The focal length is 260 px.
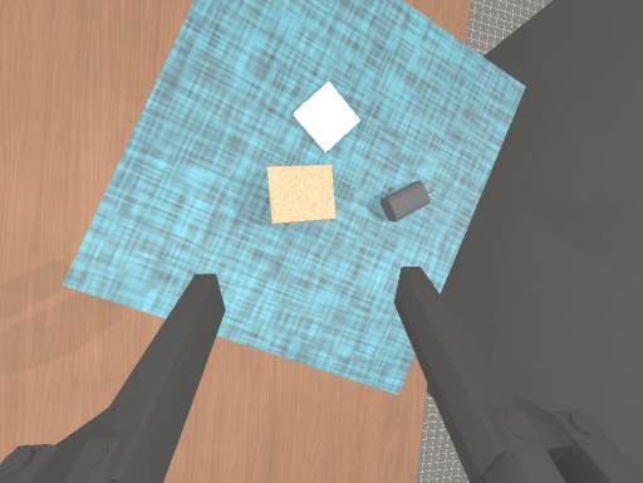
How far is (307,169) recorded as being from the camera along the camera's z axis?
9.71 inches

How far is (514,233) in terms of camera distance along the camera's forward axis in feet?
1.89

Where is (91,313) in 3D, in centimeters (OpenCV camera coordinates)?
(-23.4, 7.3, 25.9)

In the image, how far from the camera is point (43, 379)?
0.833 feet

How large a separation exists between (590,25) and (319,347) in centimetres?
73.4

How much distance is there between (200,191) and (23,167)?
6.18 inches

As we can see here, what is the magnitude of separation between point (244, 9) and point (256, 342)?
364 mm

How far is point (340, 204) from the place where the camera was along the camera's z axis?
30.4 centimetres

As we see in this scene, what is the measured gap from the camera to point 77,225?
25.3cm

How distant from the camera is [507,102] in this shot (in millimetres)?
342

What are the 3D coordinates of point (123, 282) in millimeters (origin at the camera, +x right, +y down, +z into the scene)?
(-204, 42, 263)

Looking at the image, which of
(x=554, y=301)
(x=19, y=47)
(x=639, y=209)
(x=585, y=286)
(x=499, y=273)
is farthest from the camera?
(x=499, y=273)

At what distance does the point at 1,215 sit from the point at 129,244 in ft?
0.36

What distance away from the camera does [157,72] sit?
10.21 inches

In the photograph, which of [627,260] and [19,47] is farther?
[627,260]

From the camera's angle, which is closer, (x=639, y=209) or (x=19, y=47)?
(x=19, y=47)

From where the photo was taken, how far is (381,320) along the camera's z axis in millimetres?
322
